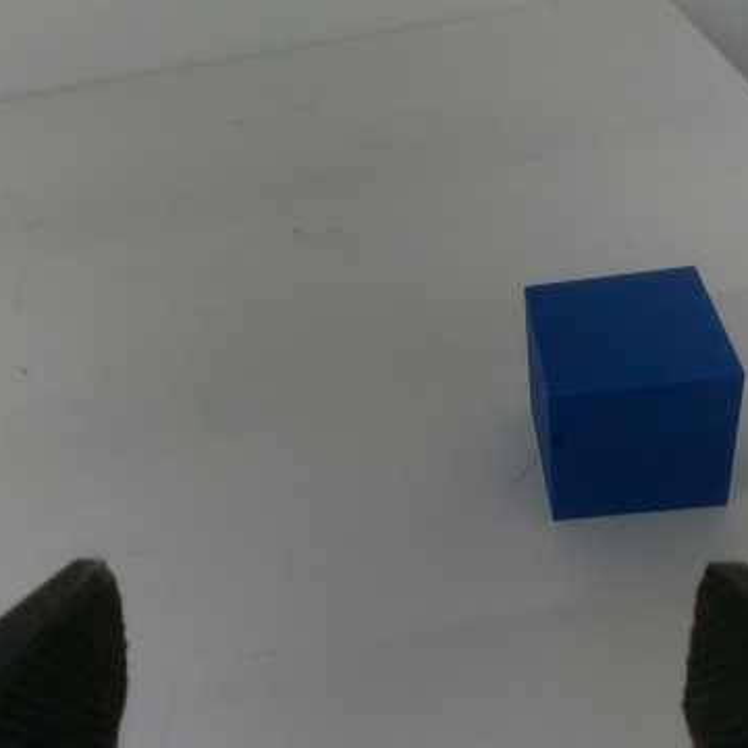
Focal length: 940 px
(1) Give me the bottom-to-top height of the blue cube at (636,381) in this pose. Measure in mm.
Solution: 52
